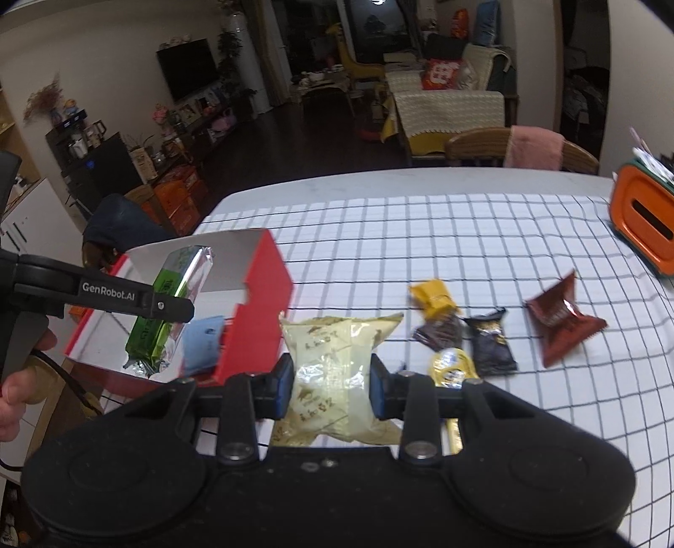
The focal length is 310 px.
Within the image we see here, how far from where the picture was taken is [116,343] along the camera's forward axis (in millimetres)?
405

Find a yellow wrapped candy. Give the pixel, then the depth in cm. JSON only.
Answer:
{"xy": [434, 297], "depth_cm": 36.0}

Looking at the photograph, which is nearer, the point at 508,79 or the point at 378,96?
the point at 508,79

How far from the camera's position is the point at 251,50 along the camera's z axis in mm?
3506

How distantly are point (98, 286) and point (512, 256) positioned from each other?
478 mm

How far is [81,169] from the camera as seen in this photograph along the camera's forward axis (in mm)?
1530

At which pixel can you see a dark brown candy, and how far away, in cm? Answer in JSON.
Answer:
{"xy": [440, 332], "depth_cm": 31.9}

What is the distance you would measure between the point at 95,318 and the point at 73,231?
1.752 meters

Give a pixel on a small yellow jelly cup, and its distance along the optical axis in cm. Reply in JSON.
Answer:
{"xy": [450, 366], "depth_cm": 30.5}

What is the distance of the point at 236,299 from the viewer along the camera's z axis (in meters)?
0.458

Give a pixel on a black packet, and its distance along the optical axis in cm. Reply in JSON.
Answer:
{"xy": [490, 339], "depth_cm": 29.7}

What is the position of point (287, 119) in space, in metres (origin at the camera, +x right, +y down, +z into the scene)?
(-0.551, -2.110, 3.533)

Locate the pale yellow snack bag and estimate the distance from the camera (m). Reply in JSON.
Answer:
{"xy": [332, 371], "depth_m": 0.128}

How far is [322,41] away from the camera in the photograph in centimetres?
360.3

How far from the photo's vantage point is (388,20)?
10.598 ft

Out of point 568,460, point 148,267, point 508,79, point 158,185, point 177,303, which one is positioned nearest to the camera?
point 568,460

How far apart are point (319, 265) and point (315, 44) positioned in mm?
4796

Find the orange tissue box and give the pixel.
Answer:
[640, 219]

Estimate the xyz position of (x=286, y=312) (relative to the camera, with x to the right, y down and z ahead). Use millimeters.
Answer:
(-59, 34, 416)

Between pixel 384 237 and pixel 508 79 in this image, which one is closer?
pixel 384 237

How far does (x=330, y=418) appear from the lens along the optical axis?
4.63 inches

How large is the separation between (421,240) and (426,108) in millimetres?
1612

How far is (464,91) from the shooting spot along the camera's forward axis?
153.4 centimetres
